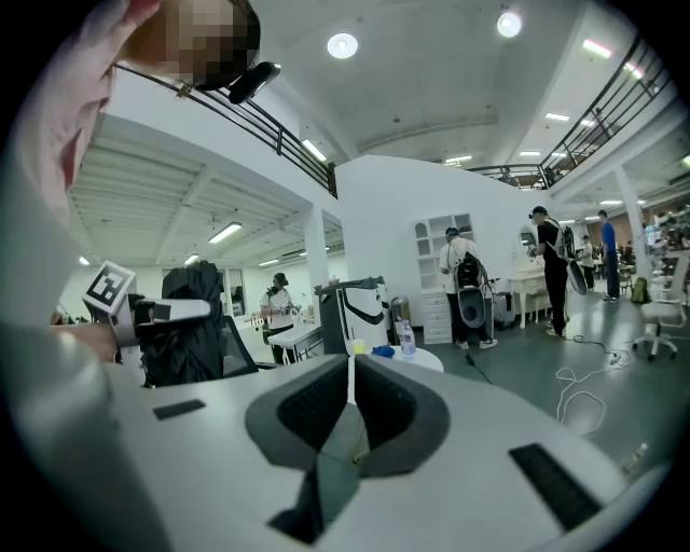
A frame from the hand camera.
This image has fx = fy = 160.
camera-to-point (396, 161) minus camera-to-point (431, 242)?
Answer: about 0.45m
Tell me how far it is between point (410, 209) and point (389, 286).
Answer: about 1.44m
Determine whether point (280, 220) is positioned at a distance of less than 8m from the camera.
Answer: yep
Does point (475, 147) or point (389, 286) sit farther from the camera?
Answer: point (475, 147)
Point (332, 173) is how far from point (396, 161)?
Answer: about 1.52m
Compute the depth of point (410, 209) in camera coordinates.
Answer: about 2.72m
